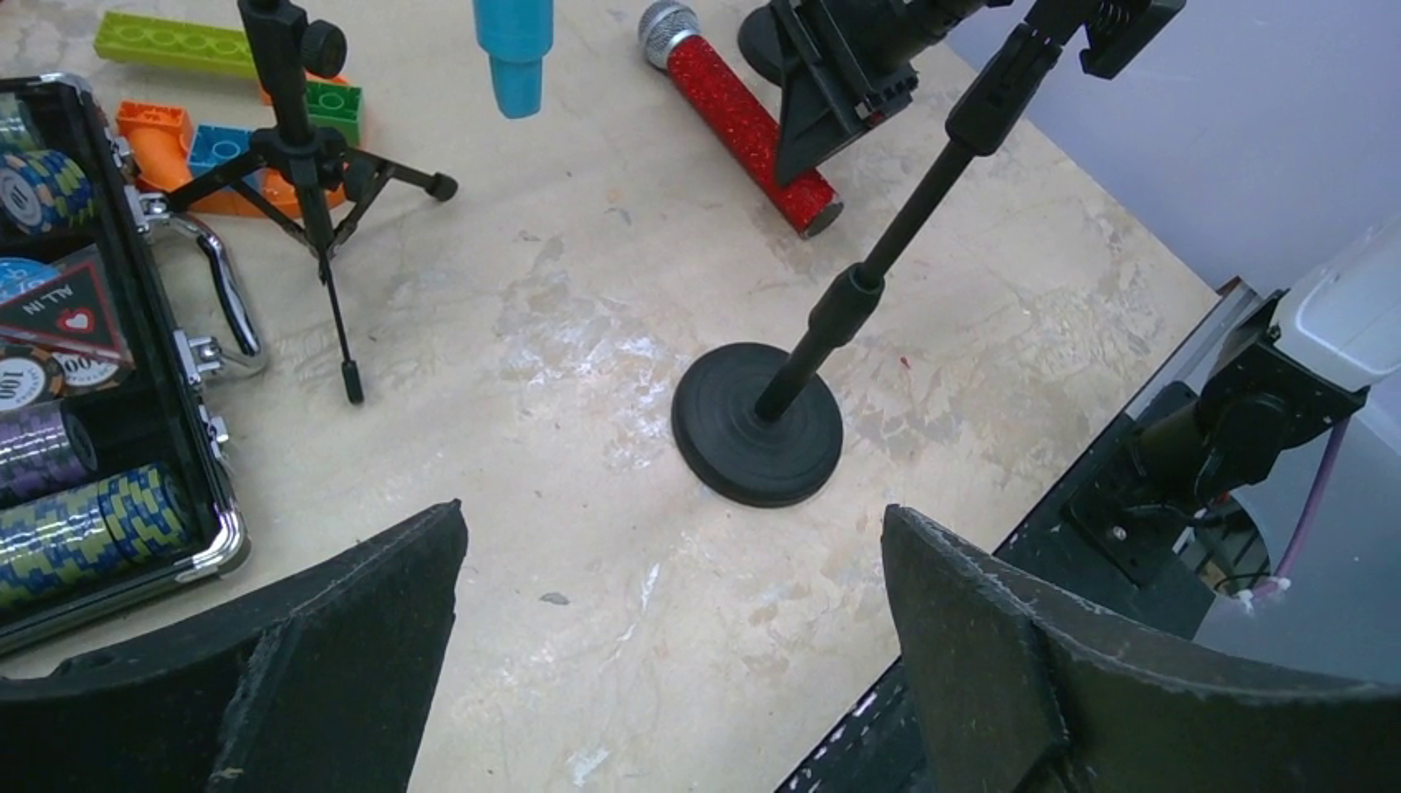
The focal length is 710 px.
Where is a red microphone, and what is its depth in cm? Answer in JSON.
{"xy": [678, 50], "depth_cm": 56.2}
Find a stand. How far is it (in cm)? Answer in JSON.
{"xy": [304, 149], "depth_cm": 33.2}
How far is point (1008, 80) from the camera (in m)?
0.226
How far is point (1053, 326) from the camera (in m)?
0.581
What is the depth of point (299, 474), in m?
0.354
